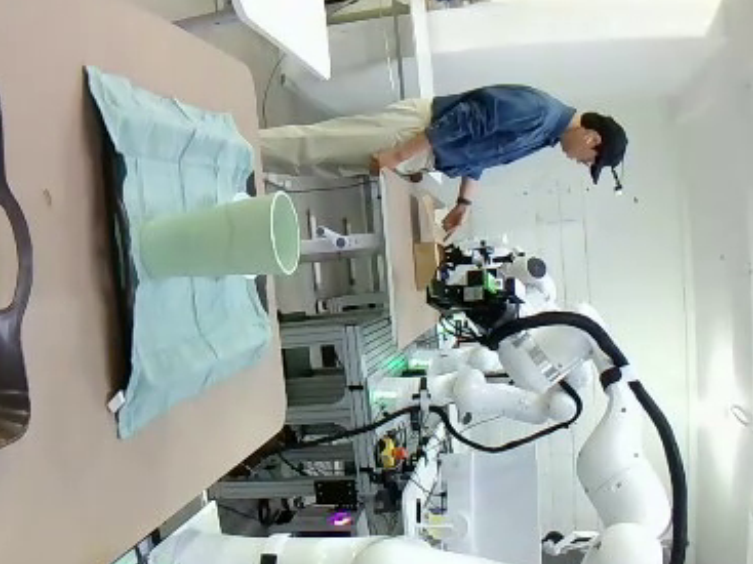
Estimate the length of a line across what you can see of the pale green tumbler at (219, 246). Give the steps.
True size ≈ 7.1 cm
Endpoints: (218, 205), (220, 273)
Size in the image = √((220 − 218)² + (273 − 205)²) = 68 px
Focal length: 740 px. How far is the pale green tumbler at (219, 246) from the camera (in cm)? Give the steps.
Depth = focal length × true size / size in the image = 740 × 7.1 / 68 = 77.3 cm
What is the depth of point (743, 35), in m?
3.361
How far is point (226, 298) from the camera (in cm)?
98.2
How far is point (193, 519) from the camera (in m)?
1.141
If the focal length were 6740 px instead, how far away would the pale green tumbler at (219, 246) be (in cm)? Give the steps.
Depth = focal length × true size / size in the image = 6740 × 7.1 / 68 = 703.7 cm
